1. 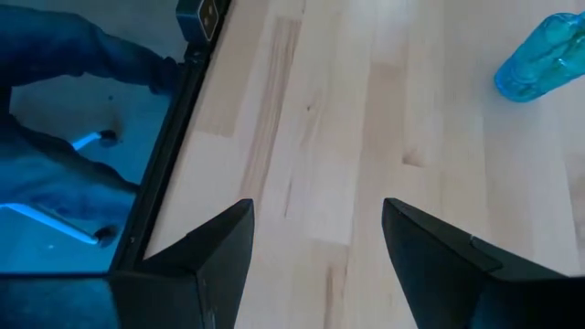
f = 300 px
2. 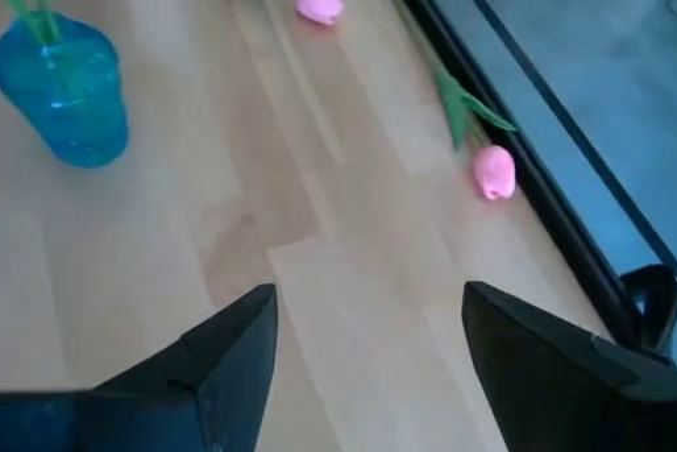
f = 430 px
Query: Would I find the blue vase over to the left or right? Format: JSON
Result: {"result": "left"}
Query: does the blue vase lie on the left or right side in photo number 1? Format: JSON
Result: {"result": "right"}
